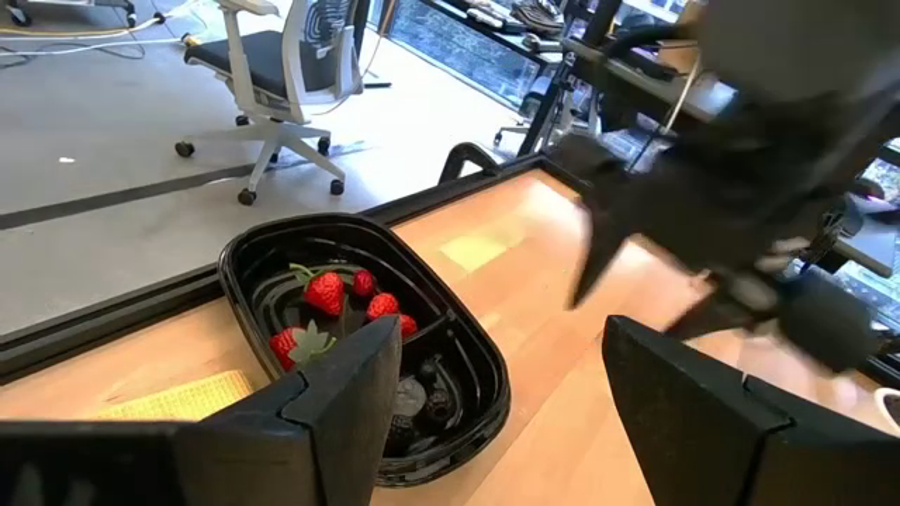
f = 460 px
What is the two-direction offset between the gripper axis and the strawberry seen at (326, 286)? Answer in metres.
left 0.115 m, then down 0.094 m
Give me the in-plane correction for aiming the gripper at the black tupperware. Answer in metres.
left 0.013 m, then down 0.138 m
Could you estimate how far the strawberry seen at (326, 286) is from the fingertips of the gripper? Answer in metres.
0.288 m
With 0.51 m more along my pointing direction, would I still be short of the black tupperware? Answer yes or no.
no
